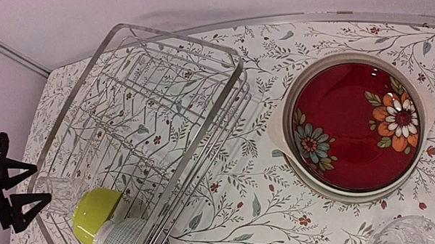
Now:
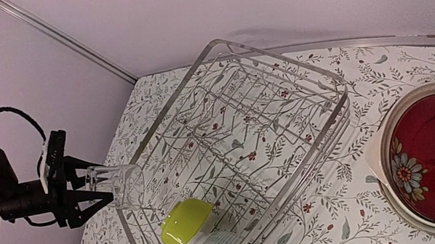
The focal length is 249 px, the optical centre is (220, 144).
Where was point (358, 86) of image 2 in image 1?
[262, 62]
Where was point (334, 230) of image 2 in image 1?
[245, 208]
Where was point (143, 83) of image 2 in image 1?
[55, 75]
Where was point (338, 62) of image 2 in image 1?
[242, 40]
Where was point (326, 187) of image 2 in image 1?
[231, 165]
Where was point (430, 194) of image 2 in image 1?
[340, 163]
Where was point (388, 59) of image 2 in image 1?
[294, 34]
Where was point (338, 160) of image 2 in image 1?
[242, 137]
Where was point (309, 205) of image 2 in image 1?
[216, 185]
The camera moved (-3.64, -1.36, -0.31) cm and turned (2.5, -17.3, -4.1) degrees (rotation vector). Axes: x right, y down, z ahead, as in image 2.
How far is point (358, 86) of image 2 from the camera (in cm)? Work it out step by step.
In image 1: (262, 62)
Lens distortion: too large to triangulate
Estimated depth ≈ 35.8 cm
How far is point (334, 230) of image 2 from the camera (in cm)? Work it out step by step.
In image 1: (245, 208)
Lens distortion: too large to triangulate
Estimated depth ≈ 31.1 cm
